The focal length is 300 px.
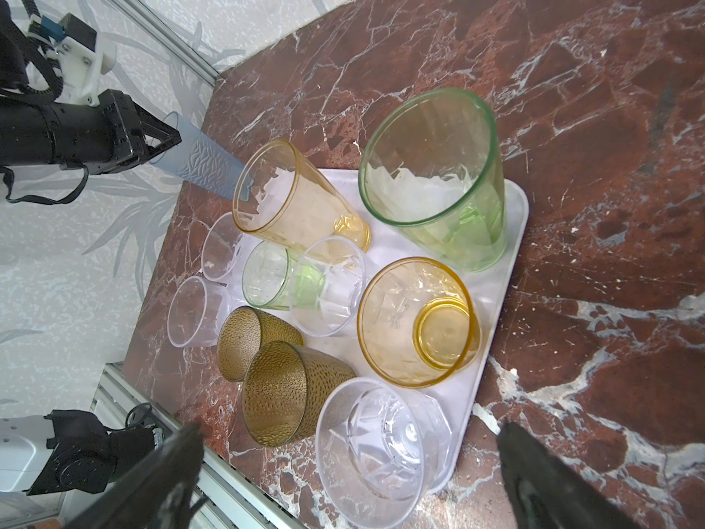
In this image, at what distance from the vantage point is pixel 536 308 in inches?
9.72

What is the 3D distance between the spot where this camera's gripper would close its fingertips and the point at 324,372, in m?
0.16

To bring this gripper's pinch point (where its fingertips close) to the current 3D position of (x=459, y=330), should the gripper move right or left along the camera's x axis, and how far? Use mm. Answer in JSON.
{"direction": "right", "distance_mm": 97}

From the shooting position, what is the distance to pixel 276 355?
26.4 centimetres

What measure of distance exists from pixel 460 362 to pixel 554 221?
0.16 meters

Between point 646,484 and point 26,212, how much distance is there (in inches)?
36.23

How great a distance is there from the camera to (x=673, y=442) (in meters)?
0.19

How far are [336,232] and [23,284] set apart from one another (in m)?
0.68

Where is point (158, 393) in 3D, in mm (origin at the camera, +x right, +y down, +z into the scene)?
(-345, 214, 522)

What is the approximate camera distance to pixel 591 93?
0.27 meters

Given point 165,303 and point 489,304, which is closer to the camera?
point 489,304

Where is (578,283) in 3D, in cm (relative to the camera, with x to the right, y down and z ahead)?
(17.8, 1.4, 23.6)

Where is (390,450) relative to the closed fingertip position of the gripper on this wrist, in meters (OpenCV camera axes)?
(0.035, 0.105, 0.172)

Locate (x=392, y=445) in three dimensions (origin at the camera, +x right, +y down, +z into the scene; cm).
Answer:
(3.6, 15.4, 27.0)

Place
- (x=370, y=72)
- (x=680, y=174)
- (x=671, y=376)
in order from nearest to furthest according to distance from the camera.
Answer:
(x=671, y=376)
(x=680, y=174)
(x=370, y=72)

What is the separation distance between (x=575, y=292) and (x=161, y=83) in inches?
36.28

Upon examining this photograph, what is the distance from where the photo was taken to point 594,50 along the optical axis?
0.28 meters

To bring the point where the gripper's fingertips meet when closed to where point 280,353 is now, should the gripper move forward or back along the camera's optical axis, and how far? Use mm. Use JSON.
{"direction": "forward", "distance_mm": 166}

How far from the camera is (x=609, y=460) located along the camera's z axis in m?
0.20

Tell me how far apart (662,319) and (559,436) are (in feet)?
0.34

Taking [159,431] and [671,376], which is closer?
[671,376]

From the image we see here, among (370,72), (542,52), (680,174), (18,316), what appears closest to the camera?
(680,174)

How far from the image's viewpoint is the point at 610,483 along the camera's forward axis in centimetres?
19.7

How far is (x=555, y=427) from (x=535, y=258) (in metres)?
0.12

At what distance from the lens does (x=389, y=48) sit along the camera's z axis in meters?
0.43

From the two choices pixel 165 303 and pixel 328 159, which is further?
pixel 165 303

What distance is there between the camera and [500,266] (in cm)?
26.6
